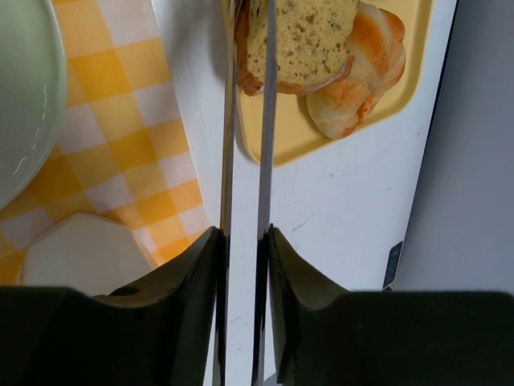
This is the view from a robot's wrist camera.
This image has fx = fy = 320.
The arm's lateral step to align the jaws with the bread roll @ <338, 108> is 0.071 m to the right.
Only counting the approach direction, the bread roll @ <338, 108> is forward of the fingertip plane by 0.136 m.
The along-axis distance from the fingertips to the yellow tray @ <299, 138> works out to 0.150 m.
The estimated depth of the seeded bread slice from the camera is 0.202 m.
